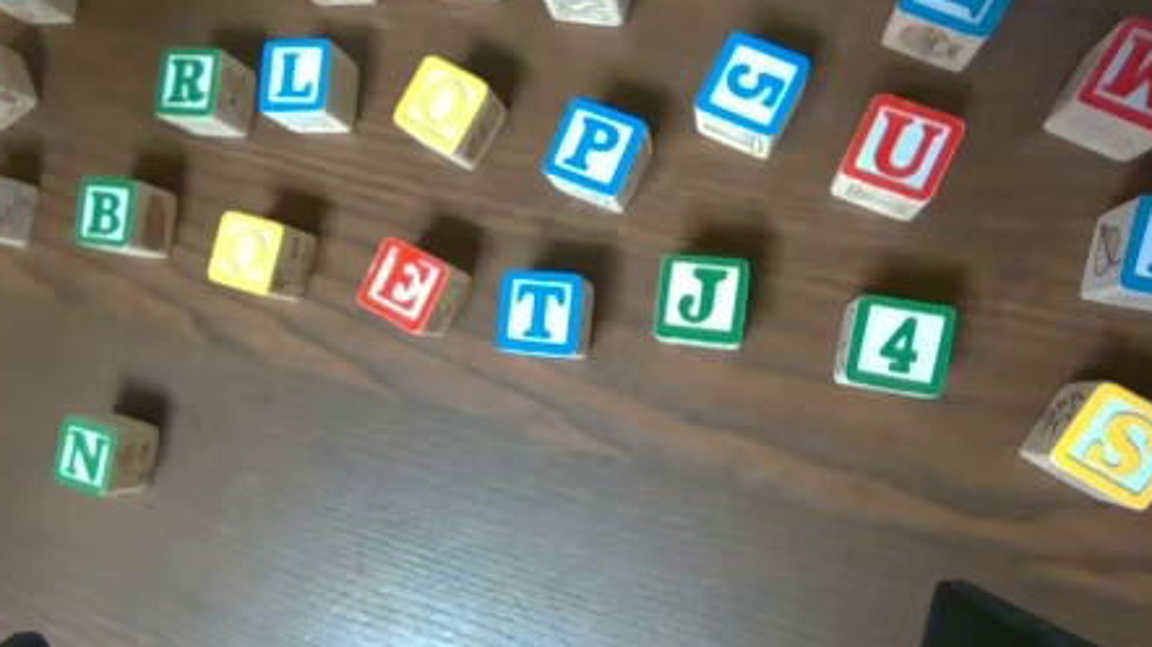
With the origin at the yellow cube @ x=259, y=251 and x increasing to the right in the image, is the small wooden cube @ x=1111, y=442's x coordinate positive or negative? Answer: Positive
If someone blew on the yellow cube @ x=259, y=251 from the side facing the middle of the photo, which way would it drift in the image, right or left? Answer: Left
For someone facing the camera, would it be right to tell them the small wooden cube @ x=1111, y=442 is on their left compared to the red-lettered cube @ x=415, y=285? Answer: Yes
